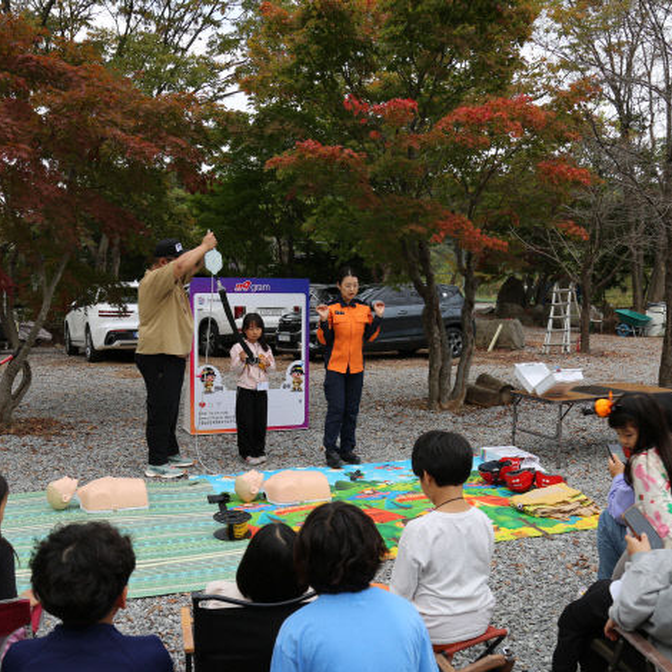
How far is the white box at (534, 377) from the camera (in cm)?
632.8
